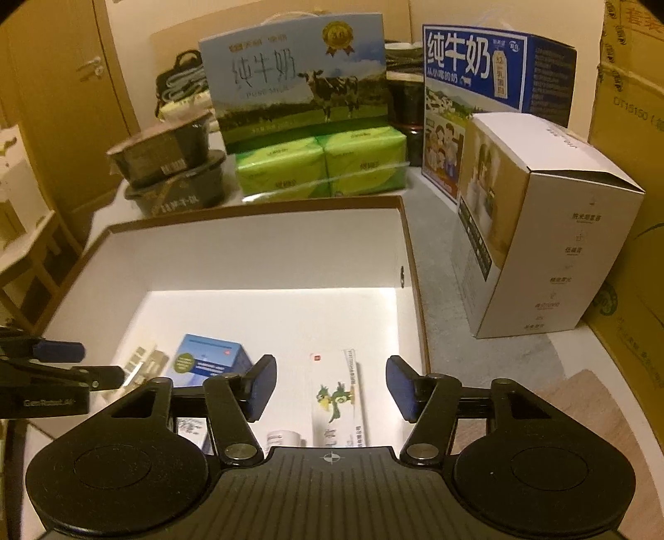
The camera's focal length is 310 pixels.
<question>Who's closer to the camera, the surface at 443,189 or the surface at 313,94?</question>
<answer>the surface at 313,94</answer>
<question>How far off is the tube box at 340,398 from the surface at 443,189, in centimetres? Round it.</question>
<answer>39 centimeters</answer>
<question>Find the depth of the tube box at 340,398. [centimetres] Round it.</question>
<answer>23 centimeters</answer>
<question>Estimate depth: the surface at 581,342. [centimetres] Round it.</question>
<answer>26 centimeters</answer>
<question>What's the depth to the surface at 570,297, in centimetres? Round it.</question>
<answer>23 centimeters</answer>
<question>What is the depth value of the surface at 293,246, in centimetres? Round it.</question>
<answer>31 centimeters</answer>
